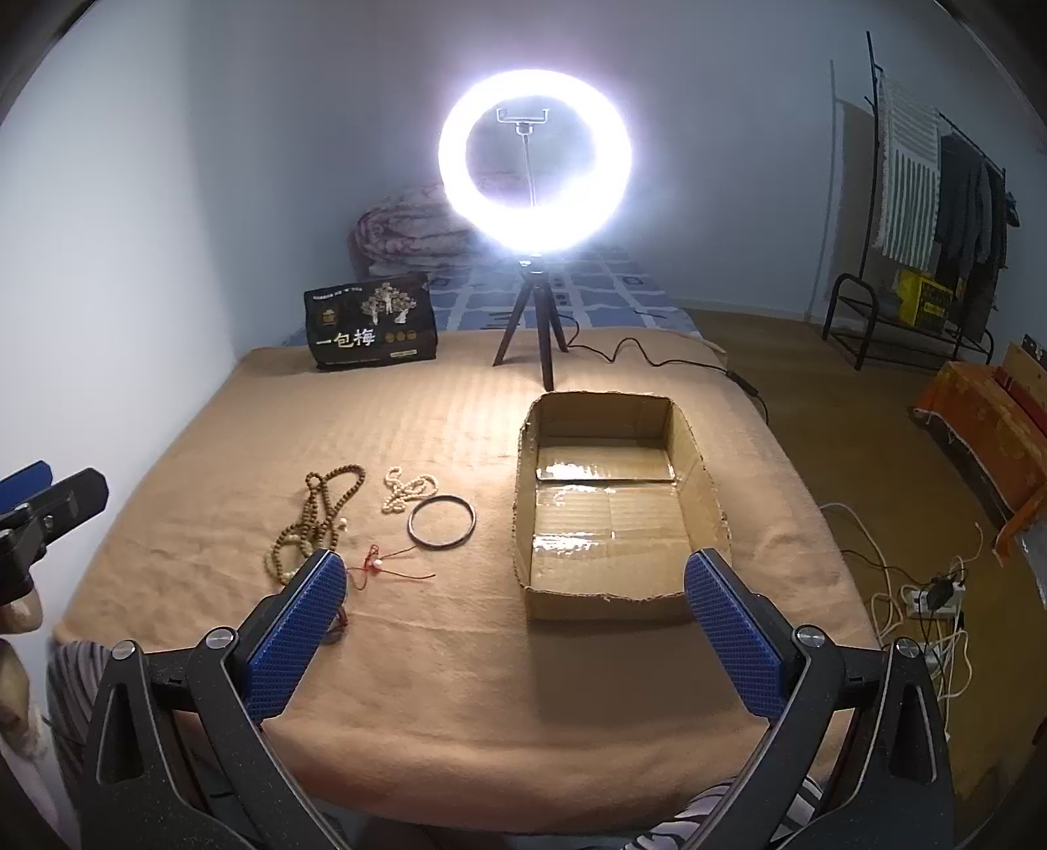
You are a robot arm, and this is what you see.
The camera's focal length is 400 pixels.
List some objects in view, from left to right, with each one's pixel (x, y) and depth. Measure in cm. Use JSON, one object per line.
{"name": "brown bead necklace", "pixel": [318, 526], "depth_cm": 38.9}
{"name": "red string bracelet", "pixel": [372, 563], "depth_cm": 35.7}
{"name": "black package", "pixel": [377, 322], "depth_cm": 65.5}
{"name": "ring light", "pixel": [587, 201], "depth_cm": 47.5}
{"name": "cardboard box", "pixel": [616, 492], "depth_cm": 41.5}

